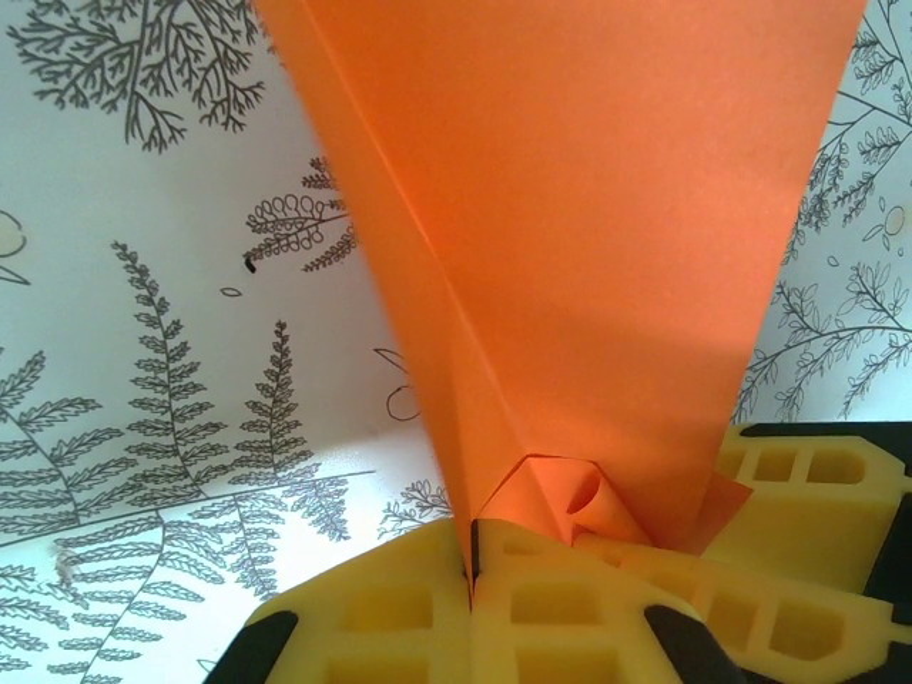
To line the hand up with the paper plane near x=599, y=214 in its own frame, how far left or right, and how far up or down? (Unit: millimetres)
Go 22 millimetres to the right and 50 millimetres up.
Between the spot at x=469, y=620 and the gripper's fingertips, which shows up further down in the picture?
In the picture, the spot at x=469, y=620 appears further down.
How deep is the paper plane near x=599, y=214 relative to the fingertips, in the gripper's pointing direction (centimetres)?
2.9 centimetres in the pointing direction.
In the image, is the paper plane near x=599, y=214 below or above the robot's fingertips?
The paper plane near x=599, y=214 appears above the robot's fingertips in the image.
